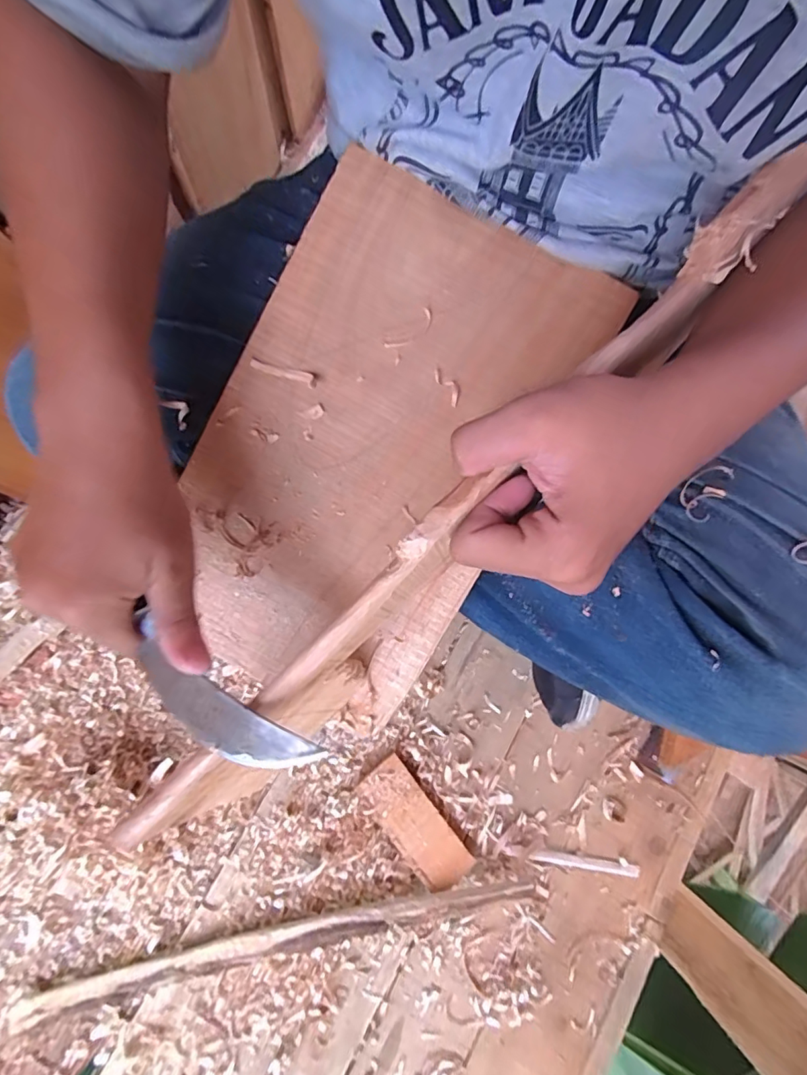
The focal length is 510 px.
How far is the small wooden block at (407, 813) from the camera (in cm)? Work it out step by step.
Endpoints: (373, 769), (458, 883)
True span ≈ 12.7 cm
Span in the image = √((458 − 373)² + (883 − 769)²) = 142 px
Distance = focal length × true span / span in the image = 510 × 12.7 / 142 = 45.6 cm
